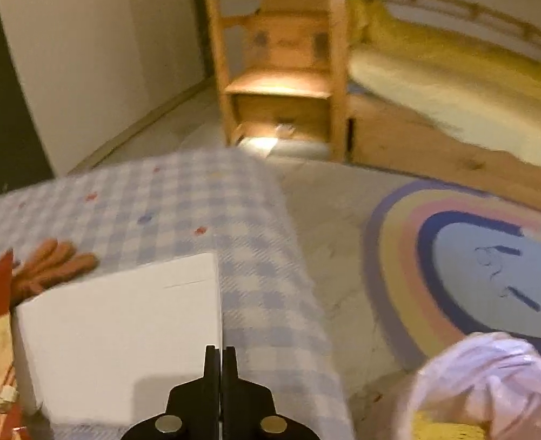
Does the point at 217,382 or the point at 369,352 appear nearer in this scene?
the point at 217,382

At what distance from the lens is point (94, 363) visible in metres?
0.145

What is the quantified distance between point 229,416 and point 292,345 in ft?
0.397

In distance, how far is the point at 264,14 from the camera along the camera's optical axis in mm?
1446

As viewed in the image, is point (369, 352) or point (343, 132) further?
point (343, 132)

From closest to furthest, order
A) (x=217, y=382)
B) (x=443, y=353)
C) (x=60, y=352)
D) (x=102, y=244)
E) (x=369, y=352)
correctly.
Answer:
1. (x=217, y=382)
2. (x=60, y=352)
3. (x=102, y=244)
4. (x=443, y=353)
5. (x=369, y=352)

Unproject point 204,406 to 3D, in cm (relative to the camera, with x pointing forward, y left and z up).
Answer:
(7.9, 1.7, -5.0)

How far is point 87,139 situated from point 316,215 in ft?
3.534

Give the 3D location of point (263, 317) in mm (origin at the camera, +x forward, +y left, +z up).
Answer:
(203, 4, -61)

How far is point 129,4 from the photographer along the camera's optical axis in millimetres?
1388

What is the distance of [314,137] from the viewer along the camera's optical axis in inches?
54.87

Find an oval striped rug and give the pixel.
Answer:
(513, 277)

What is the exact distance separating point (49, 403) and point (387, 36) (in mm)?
2097

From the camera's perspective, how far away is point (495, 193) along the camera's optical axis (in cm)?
110.8

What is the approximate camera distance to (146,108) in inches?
68.14

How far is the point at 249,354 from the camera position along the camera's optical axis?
17.9cm

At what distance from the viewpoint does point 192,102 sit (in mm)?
2071

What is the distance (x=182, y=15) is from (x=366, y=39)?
1169 millimetres
